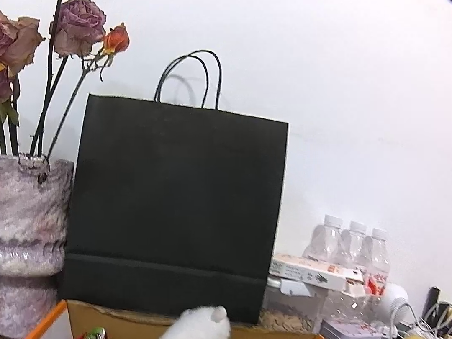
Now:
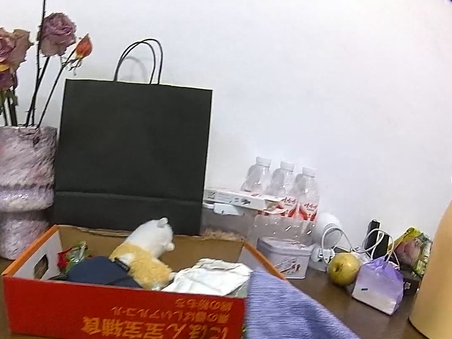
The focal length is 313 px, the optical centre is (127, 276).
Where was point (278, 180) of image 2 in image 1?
[345, 244]
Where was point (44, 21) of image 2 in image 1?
[60, 8]
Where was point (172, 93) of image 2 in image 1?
[235, 124]
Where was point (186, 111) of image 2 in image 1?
[253, 151]
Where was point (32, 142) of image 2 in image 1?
[37, 181]
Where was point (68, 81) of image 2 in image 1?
[91, 97]
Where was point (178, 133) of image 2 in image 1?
[242, 181]
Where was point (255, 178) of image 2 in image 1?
[321, 241]
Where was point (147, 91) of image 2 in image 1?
[202, 119]
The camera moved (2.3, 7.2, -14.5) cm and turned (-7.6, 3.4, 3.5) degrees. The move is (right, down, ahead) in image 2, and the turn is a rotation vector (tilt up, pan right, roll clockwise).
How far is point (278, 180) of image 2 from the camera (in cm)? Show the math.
Match in image 1: (345, 244)
Lens distortion: too large to triangulate
Estimated depth: about 59.6 cm
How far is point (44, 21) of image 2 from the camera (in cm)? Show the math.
Match in image 1: (60, 8)
Lens distortion: too large to triangulate
Estimated depth: about 32.9 cm
